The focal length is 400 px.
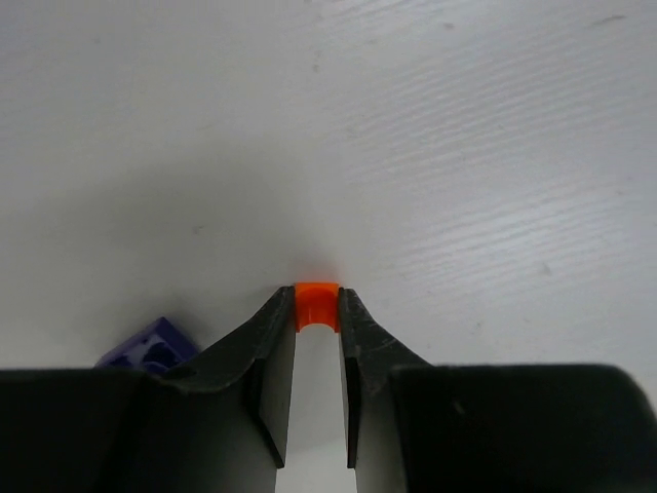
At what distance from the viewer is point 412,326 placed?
16.2cm

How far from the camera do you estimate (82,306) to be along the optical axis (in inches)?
5.84

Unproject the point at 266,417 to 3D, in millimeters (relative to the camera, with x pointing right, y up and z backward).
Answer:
(-16, -39, -96)

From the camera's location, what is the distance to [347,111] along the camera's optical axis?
131mm

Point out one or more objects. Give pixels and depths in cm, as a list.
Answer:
- dark blue lego (153, 345): 14.2 cm
- orange lego (316, 308): 14.4 cm

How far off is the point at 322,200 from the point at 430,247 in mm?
44

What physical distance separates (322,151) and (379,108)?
2.3 centimetres

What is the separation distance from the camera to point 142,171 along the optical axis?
0.133 m

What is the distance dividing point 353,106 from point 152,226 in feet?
0.263

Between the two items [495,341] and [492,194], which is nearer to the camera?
[492,194]

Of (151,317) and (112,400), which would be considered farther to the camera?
(151,317)

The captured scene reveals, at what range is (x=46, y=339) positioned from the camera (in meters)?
0.152

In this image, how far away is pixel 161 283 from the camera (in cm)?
14.7

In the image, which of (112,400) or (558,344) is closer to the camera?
(112,400)

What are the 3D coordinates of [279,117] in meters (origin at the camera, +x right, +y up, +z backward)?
(-0.017, 0.044, -0.130)

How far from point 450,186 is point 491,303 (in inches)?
2.07

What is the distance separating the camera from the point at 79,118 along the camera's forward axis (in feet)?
0.412

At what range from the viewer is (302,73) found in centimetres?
12.6
